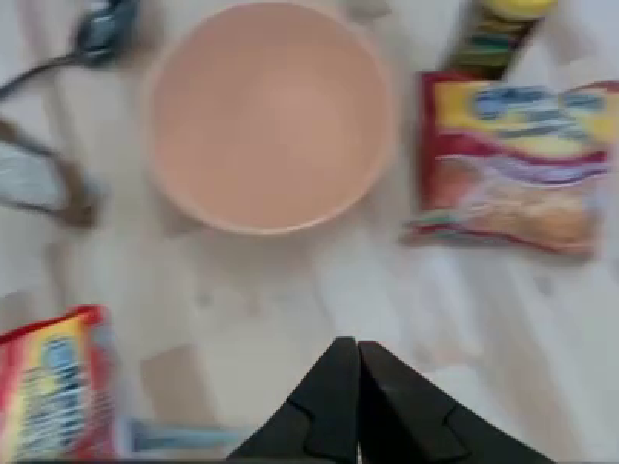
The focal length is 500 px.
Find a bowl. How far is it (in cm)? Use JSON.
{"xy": [269, 132], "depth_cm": 35.4}
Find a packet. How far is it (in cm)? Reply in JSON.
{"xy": [519, 159], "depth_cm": 30.1}
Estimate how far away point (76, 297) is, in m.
0.347
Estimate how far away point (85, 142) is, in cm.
36.8
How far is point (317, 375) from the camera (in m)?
0.083
